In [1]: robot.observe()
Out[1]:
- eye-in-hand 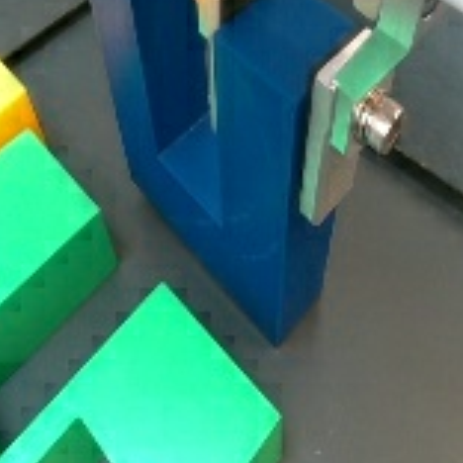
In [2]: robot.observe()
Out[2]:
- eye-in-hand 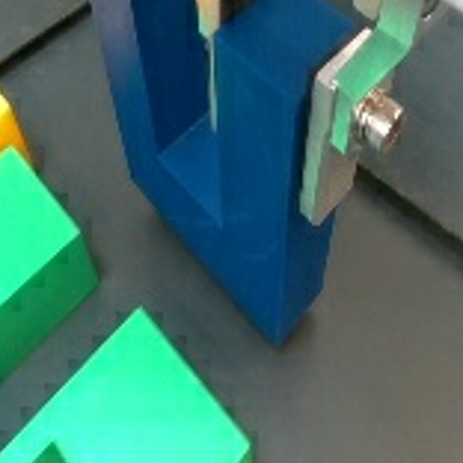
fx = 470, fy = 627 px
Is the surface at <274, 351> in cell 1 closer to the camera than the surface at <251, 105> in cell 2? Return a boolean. False
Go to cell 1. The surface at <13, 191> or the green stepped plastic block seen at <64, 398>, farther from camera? The surface at <13, 191>.
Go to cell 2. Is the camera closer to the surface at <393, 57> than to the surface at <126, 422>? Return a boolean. True
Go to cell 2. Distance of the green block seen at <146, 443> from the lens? 6.1 inches.
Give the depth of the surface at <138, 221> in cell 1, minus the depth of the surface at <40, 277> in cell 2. 1.5 inches.
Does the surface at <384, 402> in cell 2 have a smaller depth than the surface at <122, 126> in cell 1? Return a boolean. True
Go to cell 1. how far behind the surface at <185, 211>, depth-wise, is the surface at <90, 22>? 4.2 inches.
